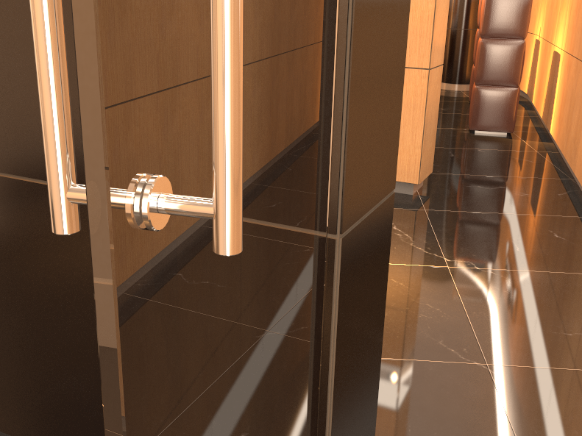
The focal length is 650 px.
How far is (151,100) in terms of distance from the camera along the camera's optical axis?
52 centimetres

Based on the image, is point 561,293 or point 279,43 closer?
point 279,43

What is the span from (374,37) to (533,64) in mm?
8428

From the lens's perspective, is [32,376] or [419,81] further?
[419,81]

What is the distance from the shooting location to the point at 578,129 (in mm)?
5205

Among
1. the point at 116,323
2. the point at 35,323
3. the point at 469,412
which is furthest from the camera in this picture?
the point at 469,412

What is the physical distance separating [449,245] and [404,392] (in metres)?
1.63

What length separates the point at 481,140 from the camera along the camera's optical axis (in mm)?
6802

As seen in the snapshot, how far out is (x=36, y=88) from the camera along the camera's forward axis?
161cm

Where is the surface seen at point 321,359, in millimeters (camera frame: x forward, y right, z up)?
(1481, 70, -320)

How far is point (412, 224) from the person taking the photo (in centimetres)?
425

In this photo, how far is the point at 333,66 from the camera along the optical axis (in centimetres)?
125

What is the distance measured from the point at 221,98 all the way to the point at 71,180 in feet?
0.53

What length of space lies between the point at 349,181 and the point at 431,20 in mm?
3390

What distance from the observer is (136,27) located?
48cm

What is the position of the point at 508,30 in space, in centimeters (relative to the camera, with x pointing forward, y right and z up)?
(669, 224, 193)

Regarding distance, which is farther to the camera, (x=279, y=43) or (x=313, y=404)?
(x=313, y=404)

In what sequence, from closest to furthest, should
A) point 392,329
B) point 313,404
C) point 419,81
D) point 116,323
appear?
point 116,323 → point 313,404 → point 392,329 → point 419,81

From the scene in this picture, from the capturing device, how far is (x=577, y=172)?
199 inches

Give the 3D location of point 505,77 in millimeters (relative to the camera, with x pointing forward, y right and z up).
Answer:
(6833, 2253, 1474)

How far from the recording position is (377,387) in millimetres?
1899

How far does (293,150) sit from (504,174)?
191 inches

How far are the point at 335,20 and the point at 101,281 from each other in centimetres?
86
